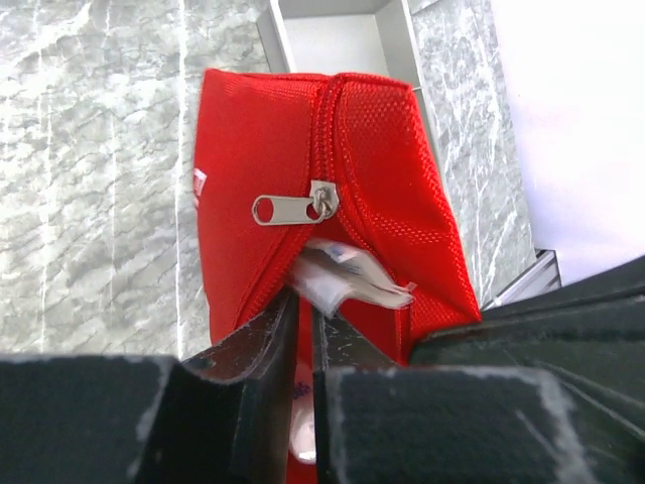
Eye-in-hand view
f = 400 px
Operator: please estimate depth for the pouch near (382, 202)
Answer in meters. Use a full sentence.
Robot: From where the picture was taken, the pouch near (382, 202) is about 0.099 meters away.
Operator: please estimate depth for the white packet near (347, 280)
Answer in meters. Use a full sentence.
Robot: From where the picture was taken, the white packet near (347, 280) is about 0.114 meters away.
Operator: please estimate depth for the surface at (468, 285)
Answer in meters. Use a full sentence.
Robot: From where the picture was taken, the surface at (468, 285) is about 0.108 meters away.
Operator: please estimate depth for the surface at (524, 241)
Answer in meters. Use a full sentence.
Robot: From where the picture was taken, the surface at (524, 241) is about 0.541 meters away.
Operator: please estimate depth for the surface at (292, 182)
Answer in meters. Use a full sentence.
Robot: From where the picture was taken, the surface at (292, 182) is about 0.109 meters away.
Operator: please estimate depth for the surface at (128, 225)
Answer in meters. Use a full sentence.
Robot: From where the picture was taken, the surface at (128, 225) is about 0.251 meters away.
